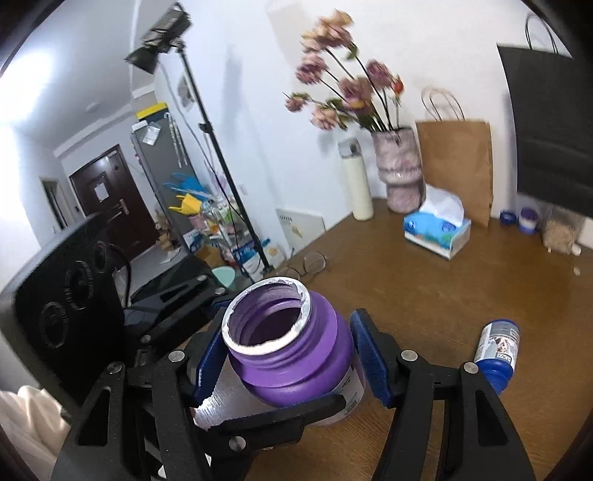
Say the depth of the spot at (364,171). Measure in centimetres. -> 57.0
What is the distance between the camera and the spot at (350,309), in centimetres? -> 38.6
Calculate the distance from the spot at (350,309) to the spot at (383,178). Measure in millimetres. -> 391
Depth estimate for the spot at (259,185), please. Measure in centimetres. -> 142.3
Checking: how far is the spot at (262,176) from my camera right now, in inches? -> 52.7
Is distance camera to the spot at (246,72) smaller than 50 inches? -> Yes.
